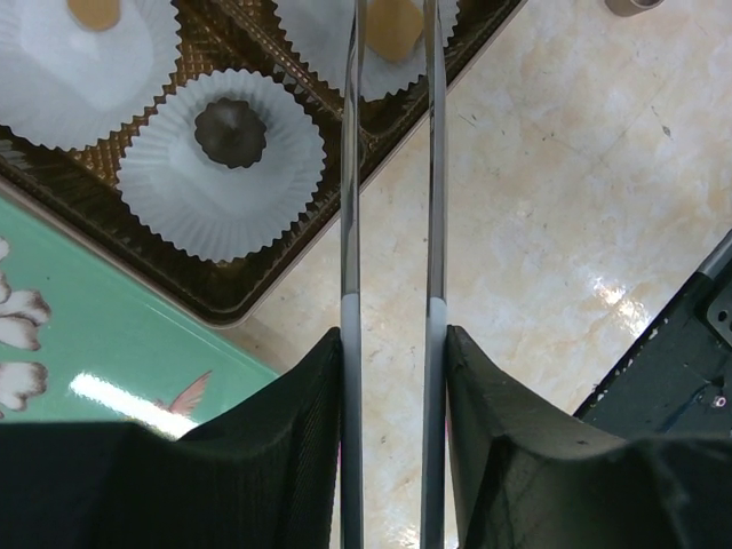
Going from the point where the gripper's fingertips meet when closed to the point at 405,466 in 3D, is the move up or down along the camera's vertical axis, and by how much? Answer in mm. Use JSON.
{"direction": "down", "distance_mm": 97}

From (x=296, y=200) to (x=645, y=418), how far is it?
27.4cm

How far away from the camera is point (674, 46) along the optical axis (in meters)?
0.268

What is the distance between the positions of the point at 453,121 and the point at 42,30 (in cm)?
18.3

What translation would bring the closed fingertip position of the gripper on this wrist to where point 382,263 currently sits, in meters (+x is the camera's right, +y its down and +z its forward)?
(0.000, -0.025, 0.116)

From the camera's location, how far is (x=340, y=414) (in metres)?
0.114

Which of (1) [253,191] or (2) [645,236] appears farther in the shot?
(2) [645,236]

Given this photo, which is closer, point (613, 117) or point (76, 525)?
point (76, 525)

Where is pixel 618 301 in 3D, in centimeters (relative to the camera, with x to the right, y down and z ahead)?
(15.9, 1.7, 30.1)

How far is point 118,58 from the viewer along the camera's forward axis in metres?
0.211

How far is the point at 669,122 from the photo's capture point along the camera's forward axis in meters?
0.278

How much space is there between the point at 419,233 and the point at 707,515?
0.240 meters

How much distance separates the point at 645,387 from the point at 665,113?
0.174 m

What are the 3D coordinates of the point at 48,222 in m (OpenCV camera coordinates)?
(-0.112, -0.018, 0.181)

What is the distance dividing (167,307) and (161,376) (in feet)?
0.124

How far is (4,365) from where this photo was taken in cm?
23.6

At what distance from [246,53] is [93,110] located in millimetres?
68

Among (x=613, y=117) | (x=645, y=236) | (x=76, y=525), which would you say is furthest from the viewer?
(x=645, y=236)

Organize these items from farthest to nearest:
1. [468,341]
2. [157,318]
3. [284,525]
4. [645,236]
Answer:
[645,236] > [157,318] > [468,341] > [284,525]

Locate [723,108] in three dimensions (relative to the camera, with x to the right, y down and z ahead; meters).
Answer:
(0.216, -0.101, 0.283)

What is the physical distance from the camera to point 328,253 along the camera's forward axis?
25.8 cm

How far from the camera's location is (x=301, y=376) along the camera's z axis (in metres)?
0.105

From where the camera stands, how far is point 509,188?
0.882ft

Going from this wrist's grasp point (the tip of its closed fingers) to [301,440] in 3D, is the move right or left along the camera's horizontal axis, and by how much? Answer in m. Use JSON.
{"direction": "left", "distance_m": 0.019}

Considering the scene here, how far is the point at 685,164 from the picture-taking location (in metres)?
0.287

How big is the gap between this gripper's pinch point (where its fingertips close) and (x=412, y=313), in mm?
128

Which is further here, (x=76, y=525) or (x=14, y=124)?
(x=14, y=124)
